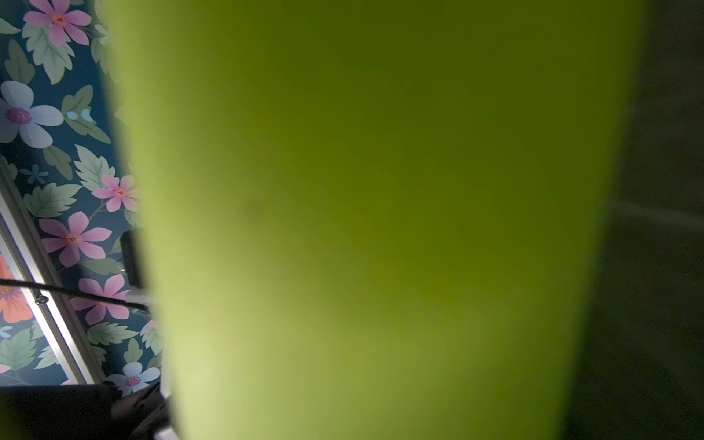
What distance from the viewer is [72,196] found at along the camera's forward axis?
43.1cm

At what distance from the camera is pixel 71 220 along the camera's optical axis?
439 mm

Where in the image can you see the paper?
[381, 190]

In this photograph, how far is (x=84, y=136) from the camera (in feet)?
1.377

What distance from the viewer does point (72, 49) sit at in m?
0.388

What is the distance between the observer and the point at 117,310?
19.94 inches

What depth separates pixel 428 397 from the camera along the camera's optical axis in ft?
0.198

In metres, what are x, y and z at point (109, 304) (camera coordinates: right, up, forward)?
(-0.512, -0.168, 0.495)

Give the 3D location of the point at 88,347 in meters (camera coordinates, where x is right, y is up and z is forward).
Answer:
(-0.546, -0.245, 0.489)

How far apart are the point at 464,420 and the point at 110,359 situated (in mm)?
770

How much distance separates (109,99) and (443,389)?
2.045 feet

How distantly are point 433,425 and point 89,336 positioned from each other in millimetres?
738

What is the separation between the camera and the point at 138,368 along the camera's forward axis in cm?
55.6

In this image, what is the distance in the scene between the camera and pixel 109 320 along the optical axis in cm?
50.5
